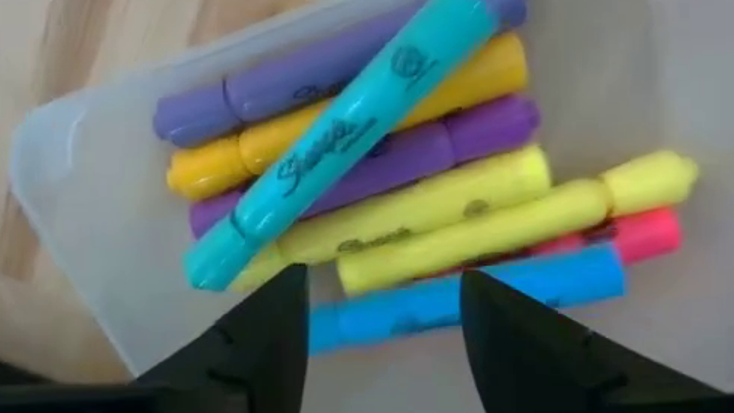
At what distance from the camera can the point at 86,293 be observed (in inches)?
7.88

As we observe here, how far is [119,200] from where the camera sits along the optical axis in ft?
0.603

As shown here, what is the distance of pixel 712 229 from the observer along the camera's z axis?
19.5 cm

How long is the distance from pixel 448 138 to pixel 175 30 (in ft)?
0.322

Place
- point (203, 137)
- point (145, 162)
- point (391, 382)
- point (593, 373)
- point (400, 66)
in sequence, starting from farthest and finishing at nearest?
point (391, 382) > point (145, 162) > point (203, 137) > point (400, 66) > point (593, 373)

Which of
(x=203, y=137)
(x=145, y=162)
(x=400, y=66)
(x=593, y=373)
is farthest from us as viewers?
(x=145, y=162)

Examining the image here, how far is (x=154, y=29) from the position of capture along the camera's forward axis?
0.160m

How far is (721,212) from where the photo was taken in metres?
0.192

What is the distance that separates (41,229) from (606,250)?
0.210 m

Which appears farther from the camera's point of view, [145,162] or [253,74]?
[145,162]

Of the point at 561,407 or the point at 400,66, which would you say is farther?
the point at 400,66

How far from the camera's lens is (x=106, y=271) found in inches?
7.72

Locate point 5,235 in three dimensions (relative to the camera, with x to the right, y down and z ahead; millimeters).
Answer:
(-146, 12, 189)

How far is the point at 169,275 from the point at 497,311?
0.152 meters

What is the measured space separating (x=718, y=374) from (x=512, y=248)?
136 millimetres

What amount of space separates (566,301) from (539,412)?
96 millimetres

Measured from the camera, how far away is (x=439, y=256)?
0.168 m

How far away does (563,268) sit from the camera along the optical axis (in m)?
0.160

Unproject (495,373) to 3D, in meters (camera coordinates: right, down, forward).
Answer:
(0.023, 0.030, 0.088)

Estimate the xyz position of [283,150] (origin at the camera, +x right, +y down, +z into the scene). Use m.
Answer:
(-0.026, -0.017, 0.149)

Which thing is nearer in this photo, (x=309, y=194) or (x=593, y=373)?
(x=593, y=373)

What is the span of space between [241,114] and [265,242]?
41 millimetres

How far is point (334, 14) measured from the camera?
160mm
